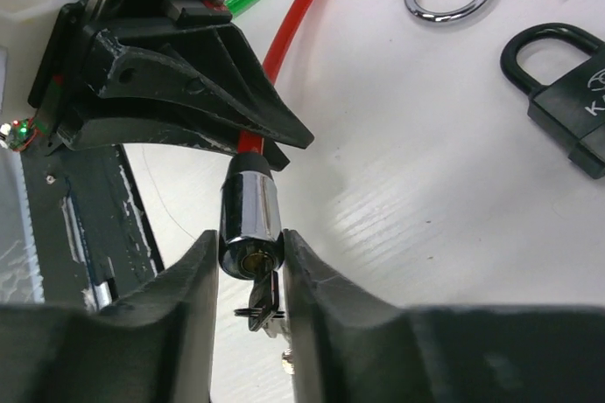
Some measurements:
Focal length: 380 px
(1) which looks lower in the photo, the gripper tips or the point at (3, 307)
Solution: the point at (3, 307)
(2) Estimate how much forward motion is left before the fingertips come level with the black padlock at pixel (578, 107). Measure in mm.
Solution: 65 millimeters
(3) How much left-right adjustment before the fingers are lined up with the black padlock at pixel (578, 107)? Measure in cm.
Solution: 15.7 centimeters right
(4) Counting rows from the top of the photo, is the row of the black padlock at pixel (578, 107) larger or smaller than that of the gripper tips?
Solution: smaller
